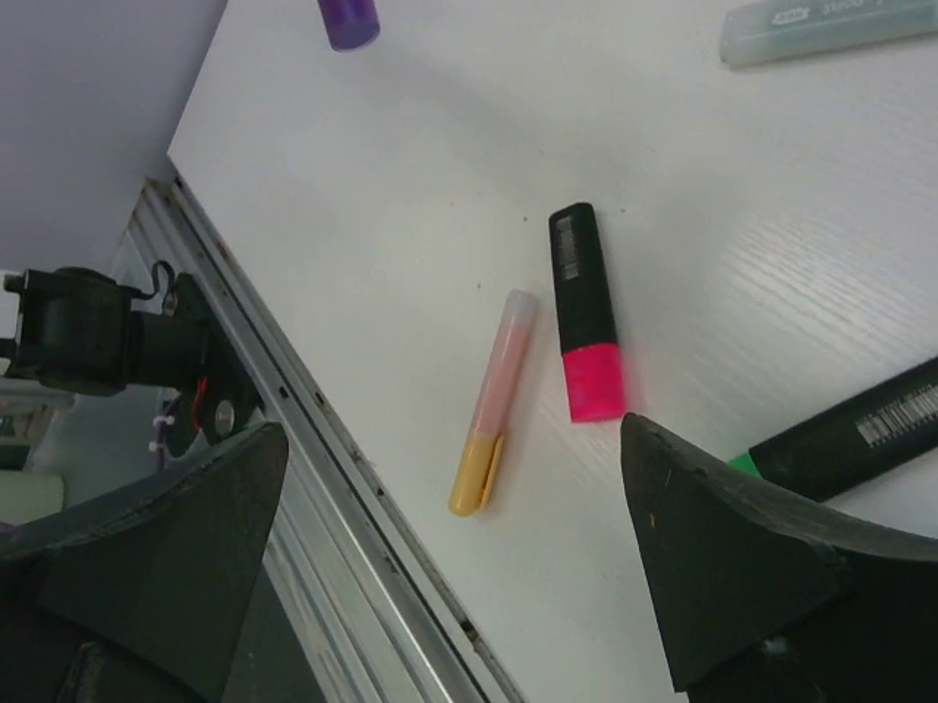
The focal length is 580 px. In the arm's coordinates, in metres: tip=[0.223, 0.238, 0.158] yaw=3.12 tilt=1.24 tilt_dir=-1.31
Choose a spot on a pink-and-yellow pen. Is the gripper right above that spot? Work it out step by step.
Pink-and-yellow pen: pixel (491, 425)
Going straight down, the gripper lands at: (657, 461)
Gap right in the image ≈ -0.076 m
Gap up in the image ≈ 0.021 m
Image right, in the arm's axes = (cos(yaw), sin(yaw)) = (cos(3.12), sin(3.12)) = (-1.000, 0.022)
Image up, in the arm's axes = (-sin(yaw), cos(yaw)) = (-0.022, -1.000)
Move = gap right × image right + gap up × image up = -0.076 × (-1.000, 0.022) + 0.021 × (-0.022, -1.000) = (0.076, -0.023) m
Goal = tip + move = (0.223, 0.238) + (0.076, -0.023) = (0.299, 0.215) m
Distance to move = √(0.076² + (-0.023)²) = 0.079 m
Lined up (within 0.02 m)? 0.079 ≥ 0.02, so no
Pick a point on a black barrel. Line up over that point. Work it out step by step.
Black barrel: pixel (865, 422)
Going straight down, the gripper lands at: (657, 461)
Gap right in the image ≈ 0.079 m
Gap up in the image ≈ 0.007 m
Image right, in the arm's axes = (cos(yaw), sin(yaw)) = (cos(3.12), sin(3.12)) = (-1.000, 0.022)
Image up, in the arm's axes = (-sin(yaw), cos(yaw)) = (-0.022, -1.000)
Move = gap right × image right + gap up × image up = 0.079 × (-1.000, 0.022) + 0.007 × (-0.022, -1.000) = (-0.079, -0.005) m
Goal = tip + move = (0.223, 0.238) + (-0.079, -0.005) = (0.144, 0.233) m
Distance to move = √((-0.079)² + (-0.005)²) = 0.079 m
Already lined up (within 0.02 m)? 0.079 ≥ 0.02, so no
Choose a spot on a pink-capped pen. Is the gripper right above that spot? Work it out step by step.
Pink-capped pen: pixel (586, 352)
Going straight down, the gripper lands at: (657, 461)
Gap right in the image ≈ -0.020 m
Gap up in the image ≈ 0.049 m
Image right, in the arm's axes = (cos(yaw), sin(yaw)) = (cos(3.12), sin(3.12)) = (-1.000, 0.022)
Image up, in the arm's axes = (-sin(yaw), cos(yaw)) = (-0.022, -1.000)
Move = gap right × image right + gap up × image up = -0.020 × (-1.000, 0.022) + 0.049 × (-0.022, -1.000) = (0.019, -0.049) m
Goal = tip + move = (0.223, 0.238) + (0.019, -0.049) = (0.242, 0.189) m
Distance to move = √(0.019² + (-0.049)²) = 0.053 m
Lined up (within 0.02 m)? 0.053 ≥ 0.02, so no
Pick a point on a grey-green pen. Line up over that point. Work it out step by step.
Grey-green pen: pixel (836, 27)
Going straight down, the gripper lands at: (657, 461)
Gap right in the image ≈ 0.094 m
Gap up in the image ≈ 0.153 m
Image right, in the arm's axes = (cos(yaw), sin(yaw)) = (cos(3.12), sin(3.12)) = (-1.000, 0.022)
Image up, in the arm's axes = (-sin(yaw), cos(yaw)) = (-0.022, -1.000)
Move = gap right × image right + gap up × image up = 0.094 × (-1.000, 0.022) + 0.153 × (-0.022, -1.000) = (-0.097, -0.151) m
Goal = tip + move = (0.223, 0.238) + (-0.097, -0.151) = (0.126, 0.087) m
Distance to move = √((-0.097)² + (-0.151)²) = 0.179 m
Already lined up (within 0.02 m)? 0.179 ≥ 0.02, so no
